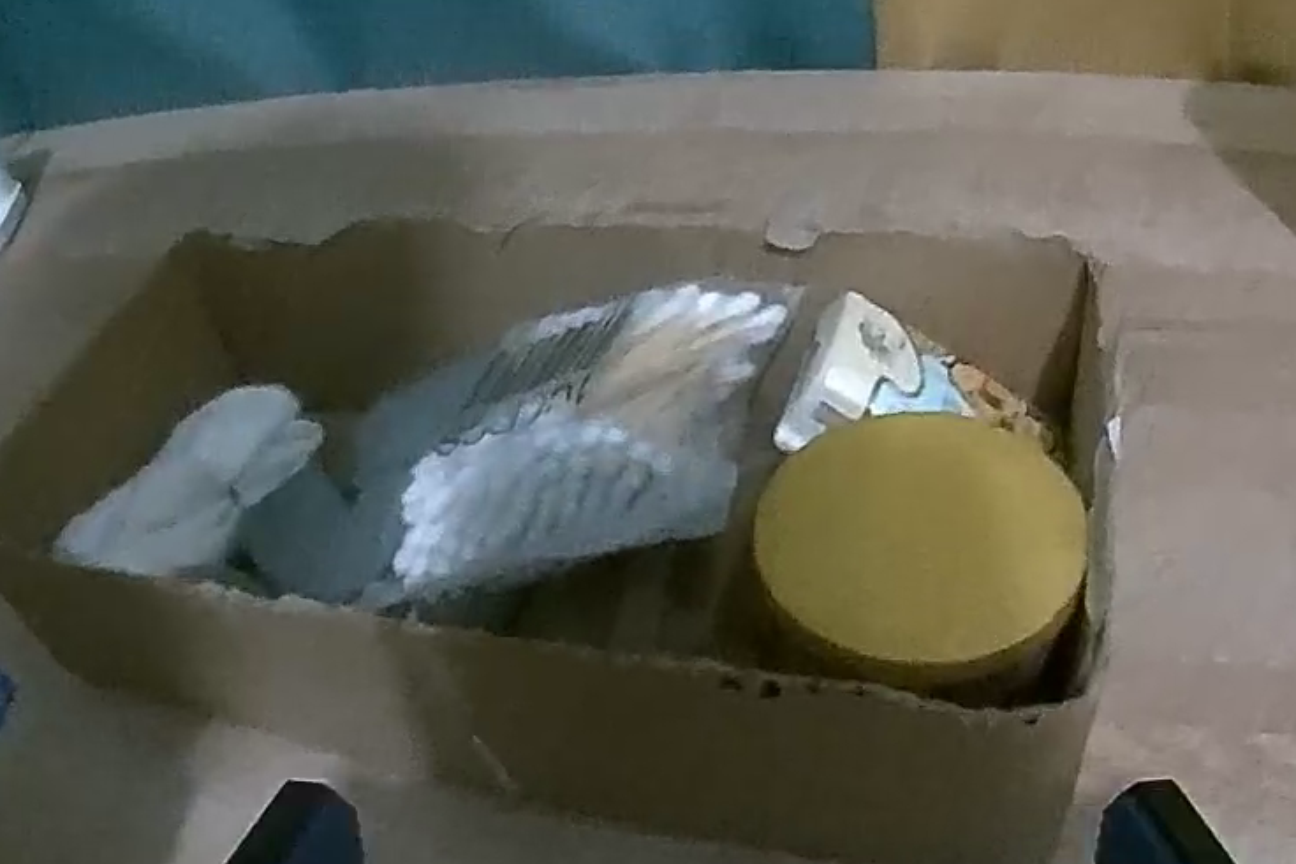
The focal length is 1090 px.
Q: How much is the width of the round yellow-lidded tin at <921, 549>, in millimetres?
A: about 56mm
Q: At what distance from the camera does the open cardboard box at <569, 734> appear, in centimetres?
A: about 18.7cm
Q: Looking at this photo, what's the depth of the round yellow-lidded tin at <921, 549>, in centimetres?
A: about 17.4cm
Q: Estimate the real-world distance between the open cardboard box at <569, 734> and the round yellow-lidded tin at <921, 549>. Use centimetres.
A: about 6.9cm
